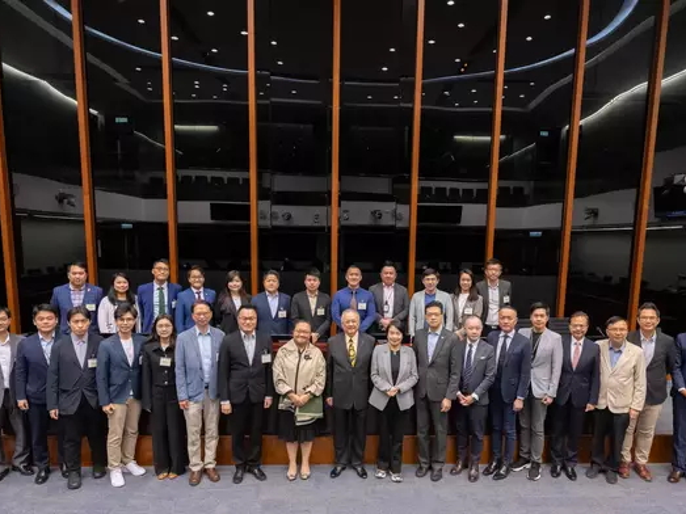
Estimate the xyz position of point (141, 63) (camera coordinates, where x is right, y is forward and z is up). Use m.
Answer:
(-2.59, 5.06, 2.49)

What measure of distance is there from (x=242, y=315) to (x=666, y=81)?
618 centimetres

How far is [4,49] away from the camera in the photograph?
16.6 feet

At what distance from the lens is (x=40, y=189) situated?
17.1ft

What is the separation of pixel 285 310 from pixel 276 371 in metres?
1.13

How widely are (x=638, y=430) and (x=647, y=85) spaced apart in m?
4.48

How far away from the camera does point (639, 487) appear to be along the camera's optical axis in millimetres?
3205

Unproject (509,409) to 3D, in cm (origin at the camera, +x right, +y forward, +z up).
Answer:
(149, 331, -136)

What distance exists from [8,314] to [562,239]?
6223 mm

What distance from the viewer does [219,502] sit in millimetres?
3098

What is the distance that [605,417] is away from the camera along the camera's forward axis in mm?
3258

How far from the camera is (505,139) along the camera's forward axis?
16.7 feet

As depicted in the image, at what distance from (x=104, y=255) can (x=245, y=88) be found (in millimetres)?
2923

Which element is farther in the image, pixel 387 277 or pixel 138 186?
pixel 138 186

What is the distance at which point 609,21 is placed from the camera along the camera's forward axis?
4867 mm

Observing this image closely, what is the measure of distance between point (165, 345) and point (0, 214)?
369 centimetres

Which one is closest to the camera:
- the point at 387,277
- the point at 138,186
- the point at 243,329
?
the point at 243,329

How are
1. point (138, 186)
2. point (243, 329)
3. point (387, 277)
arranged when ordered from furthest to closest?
point (138, 186) > point (387, 277) > point (243, 329)

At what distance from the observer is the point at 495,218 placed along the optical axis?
517 cm

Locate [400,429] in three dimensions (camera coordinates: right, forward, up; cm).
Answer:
(51, 332, -152)

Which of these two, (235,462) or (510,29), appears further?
(510,29)

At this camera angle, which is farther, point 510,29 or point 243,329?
point 510,29

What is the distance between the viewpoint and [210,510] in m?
3.01
